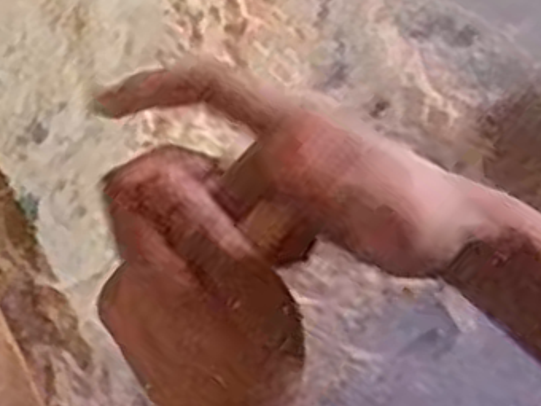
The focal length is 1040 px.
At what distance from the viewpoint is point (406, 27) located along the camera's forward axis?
2.099 feet

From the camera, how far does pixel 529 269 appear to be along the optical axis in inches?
17.23

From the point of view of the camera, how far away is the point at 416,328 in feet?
1.921

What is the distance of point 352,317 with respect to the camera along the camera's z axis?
1.926ft

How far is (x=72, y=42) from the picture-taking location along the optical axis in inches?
24.14

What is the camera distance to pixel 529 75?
63.1 centimetres

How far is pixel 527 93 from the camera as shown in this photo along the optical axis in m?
0.628

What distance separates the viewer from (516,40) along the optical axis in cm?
63.7

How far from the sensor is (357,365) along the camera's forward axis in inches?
22.76

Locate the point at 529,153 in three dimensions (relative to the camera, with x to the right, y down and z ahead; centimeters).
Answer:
(14.4, -2.9, 61.9)

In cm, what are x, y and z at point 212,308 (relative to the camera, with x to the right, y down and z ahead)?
(-2.3, 3.9, 39.8)

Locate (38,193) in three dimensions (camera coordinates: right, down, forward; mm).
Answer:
(-136, -5, 602)
